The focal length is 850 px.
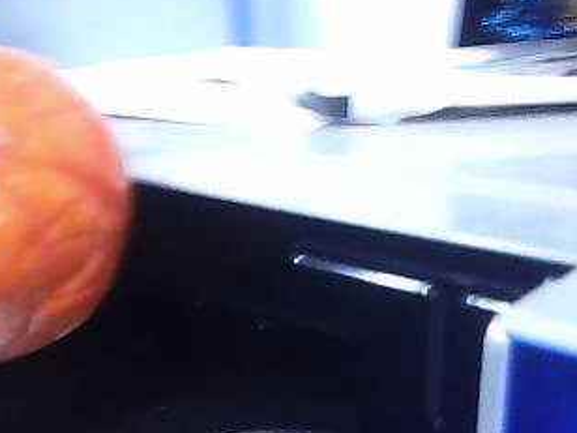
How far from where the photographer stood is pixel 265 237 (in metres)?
0.201

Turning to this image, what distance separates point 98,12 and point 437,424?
2.021ft

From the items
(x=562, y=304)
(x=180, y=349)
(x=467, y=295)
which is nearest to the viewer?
(x=562, y=304)

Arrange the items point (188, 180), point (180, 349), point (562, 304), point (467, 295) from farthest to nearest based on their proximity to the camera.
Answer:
point (180, 349)
point (188, 180)
point (467, 295)
point (562, 304)

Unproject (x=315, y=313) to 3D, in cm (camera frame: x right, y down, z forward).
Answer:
(0.6, 2.3, 19.8)

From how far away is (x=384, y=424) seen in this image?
19.3cm

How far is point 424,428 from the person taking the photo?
0.185 meters

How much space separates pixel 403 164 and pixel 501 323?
101mm

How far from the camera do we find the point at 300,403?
554 mm

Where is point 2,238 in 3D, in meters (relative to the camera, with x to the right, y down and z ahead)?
(-0.061, 0.005, 0.176)

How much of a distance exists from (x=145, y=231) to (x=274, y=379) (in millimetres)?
375

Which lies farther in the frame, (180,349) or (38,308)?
(180,349)

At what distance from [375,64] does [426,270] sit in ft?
0.837

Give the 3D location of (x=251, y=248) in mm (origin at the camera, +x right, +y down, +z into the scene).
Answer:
(-9, 8, 205)

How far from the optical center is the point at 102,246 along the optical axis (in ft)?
0.631

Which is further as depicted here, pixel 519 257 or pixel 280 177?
pixel 280 177

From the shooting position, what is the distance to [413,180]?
0.698ft

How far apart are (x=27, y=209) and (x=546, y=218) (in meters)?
0.108

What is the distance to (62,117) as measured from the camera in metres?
0.191

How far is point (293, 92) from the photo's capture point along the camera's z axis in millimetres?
342

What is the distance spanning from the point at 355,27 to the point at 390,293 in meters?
0.697

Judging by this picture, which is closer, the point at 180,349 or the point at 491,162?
the point at 491,162

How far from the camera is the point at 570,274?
0.150 metres
